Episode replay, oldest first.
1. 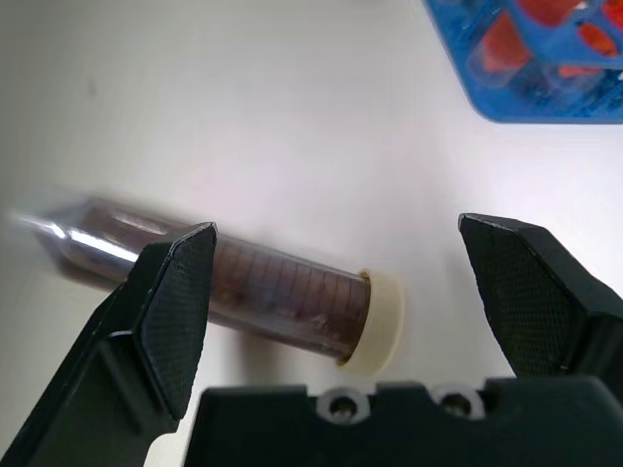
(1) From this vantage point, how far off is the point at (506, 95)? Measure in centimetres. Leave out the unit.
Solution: 21.9
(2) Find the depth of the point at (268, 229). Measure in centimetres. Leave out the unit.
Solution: 14.0
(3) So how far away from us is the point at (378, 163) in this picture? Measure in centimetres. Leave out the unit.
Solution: 17.2
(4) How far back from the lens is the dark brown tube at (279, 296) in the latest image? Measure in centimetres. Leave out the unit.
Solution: 12.8
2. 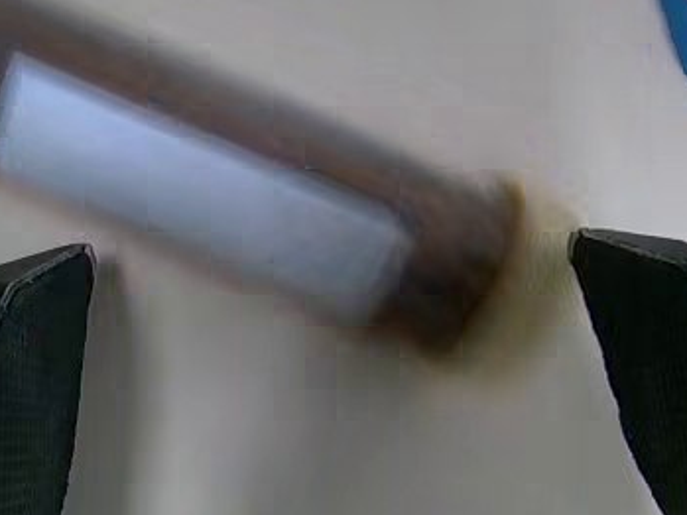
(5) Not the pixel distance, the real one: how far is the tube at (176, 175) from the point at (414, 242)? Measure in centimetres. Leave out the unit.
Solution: 3.9
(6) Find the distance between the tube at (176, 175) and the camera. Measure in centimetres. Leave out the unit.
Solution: 11.5
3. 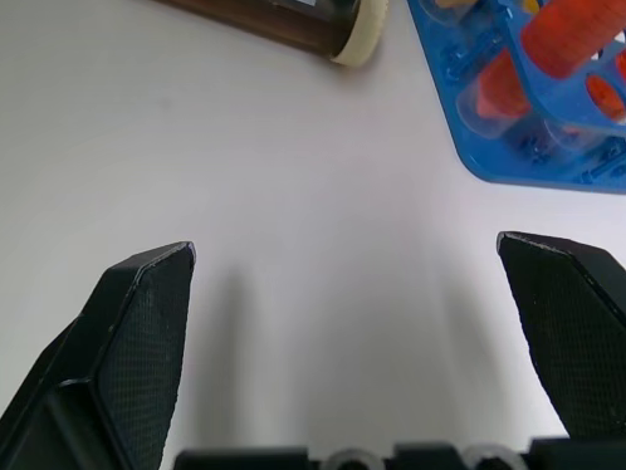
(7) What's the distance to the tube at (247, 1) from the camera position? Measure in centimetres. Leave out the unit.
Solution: 18.2
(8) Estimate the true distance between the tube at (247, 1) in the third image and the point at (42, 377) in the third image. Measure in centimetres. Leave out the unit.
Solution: 15.9
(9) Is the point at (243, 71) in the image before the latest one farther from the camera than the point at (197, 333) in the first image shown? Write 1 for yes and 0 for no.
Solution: 1
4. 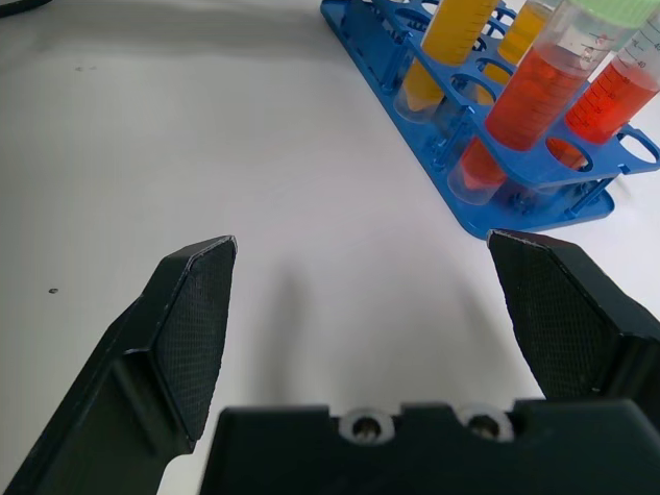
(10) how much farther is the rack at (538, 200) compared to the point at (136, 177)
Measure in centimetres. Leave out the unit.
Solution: 6.5
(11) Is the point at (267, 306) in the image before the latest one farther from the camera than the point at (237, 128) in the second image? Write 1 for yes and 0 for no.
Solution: 1
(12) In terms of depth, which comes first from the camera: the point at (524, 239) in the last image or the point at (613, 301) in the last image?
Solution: point at (613, 301) in the last image
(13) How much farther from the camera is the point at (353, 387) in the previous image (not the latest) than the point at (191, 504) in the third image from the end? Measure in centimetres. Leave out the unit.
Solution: 3.5
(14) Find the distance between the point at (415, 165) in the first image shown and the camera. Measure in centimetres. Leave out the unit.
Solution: 17.8
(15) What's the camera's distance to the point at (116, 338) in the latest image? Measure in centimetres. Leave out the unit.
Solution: 6.3
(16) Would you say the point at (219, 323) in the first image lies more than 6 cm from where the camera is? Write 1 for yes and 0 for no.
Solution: 1
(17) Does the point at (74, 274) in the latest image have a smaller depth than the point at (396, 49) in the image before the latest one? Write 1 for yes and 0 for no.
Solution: 1
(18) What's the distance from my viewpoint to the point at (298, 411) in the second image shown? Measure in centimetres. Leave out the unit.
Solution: 11.9
